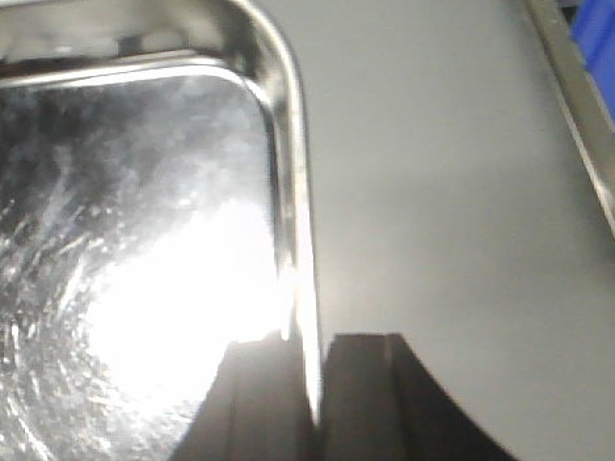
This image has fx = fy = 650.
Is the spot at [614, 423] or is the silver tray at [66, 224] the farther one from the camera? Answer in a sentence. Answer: Seen from the camera, of the spot at [614, 423] and the silver tray at [66, 224] the further one is the spot at [614, 423].
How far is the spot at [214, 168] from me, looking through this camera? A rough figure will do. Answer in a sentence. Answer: From the lens, the spot at [214, 168] is about 24cm away.
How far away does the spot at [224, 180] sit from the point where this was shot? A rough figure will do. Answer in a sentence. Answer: From the lens, the spot at [224, 180] is about 24cm away.
